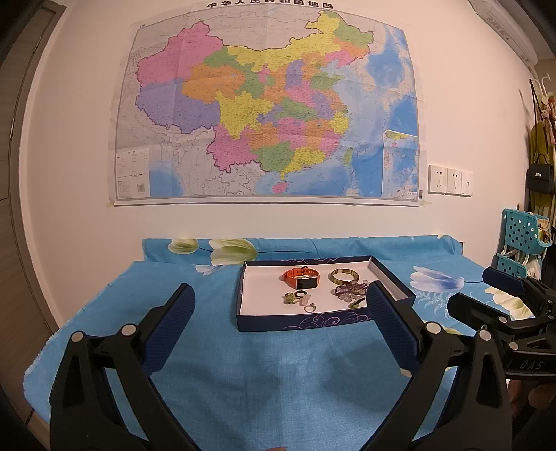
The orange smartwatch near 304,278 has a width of 2.8 inches.
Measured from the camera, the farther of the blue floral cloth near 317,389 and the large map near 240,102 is the large map.
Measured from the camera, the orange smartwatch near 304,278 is 15.5 inches away.
